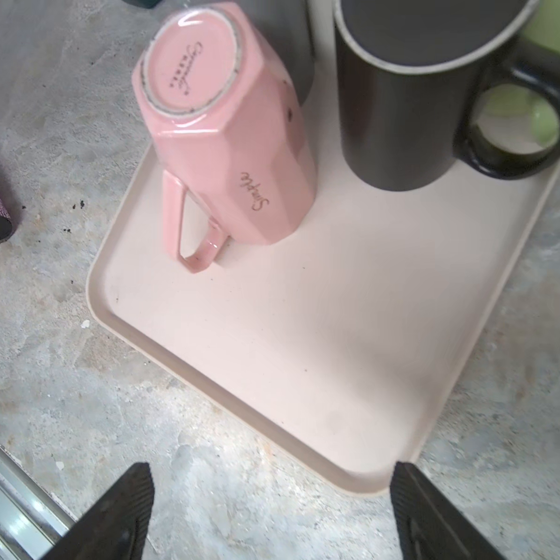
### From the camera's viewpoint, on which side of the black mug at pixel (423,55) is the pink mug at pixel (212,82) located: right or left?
Left.

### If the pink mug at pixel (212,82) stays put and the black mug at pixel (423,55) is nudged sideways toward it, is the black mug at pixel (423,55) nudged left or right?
Left.

